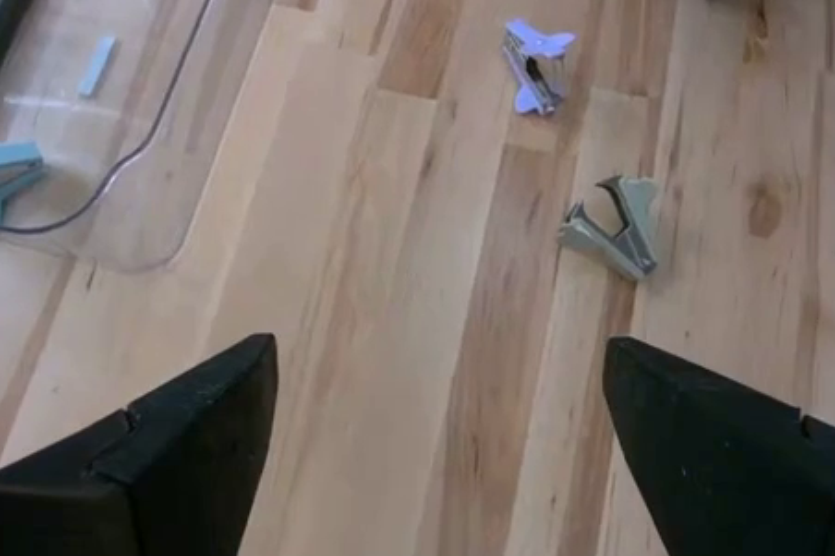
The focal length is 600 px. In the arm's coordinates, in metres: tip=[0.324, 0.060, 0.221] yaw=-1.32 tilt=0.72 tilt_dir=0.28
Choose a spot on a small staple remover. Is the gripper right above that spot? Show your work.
Small staple remover: pixel (629, 246)
Where the gripper would land: (423, 460)
Offset right in the image ≈ 0.111 m
Offset up in the image ≈ 0.108 m
Image right, in the arm's axes = (cos(yaw), sin(yaw)) = (cos(-1.32), sin(-1.32)) = (0.248, -0.969)
Image up, in the arm's axes = (-sin(yaw), cos(yaw)) = (0.969, 0.248)
Move = offset right × image right + offset up × image up = 0.111 × (0.248, -0.969) + 0.108 × (0.969, 0.248) = (0.132, -0.081) m
Goal = tip + move = (0.324, 0.060) + (0.132, -0.081) = (0.456, -0.021) m
Distance to move = √(0.132² + (-0.081)²) = 0.155 m
Lined up (within 0.02 m)? 0.155 ≥ 0.02, so no
